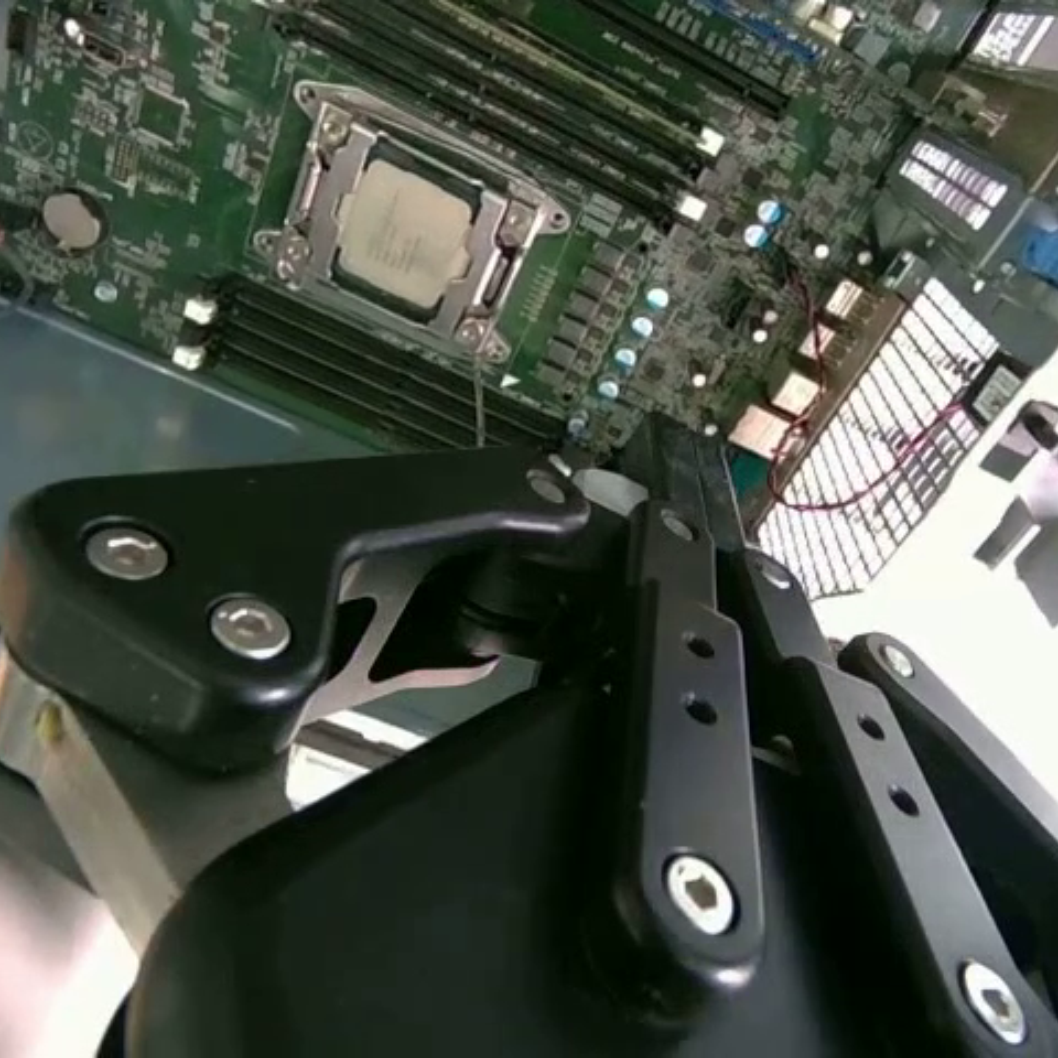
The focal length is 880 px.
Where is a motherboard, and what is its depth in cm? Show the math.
Location: (351, 208)
Edges: (7, 227), (865, 227)
Size in the image = 865 - 7 = 858 px
Actual size: about 31.4 cm
Distance = focal length * actual size / size in the image = 880 * 31.4 / 858 = 32.2 cm
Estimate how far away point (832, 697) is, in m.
0.093
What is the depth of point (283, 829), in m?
0.063
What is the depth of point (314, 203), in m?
0.311
